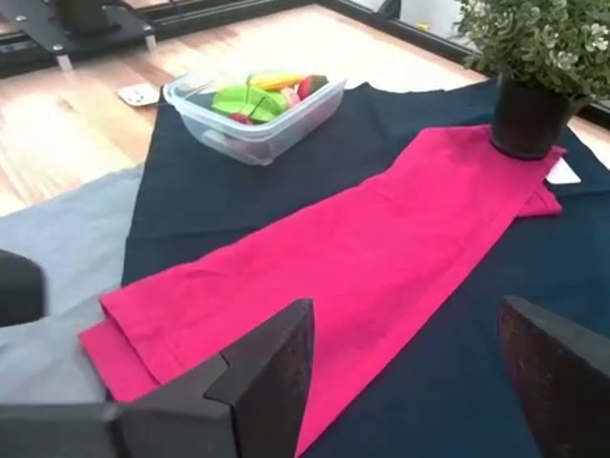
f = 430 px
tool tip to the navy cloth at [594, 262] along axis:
22.2 centimeters
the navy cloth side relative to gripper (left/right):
right
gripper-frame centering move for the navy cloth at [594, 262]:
right: 17.4 centimeters / down: 8.2 centimeters
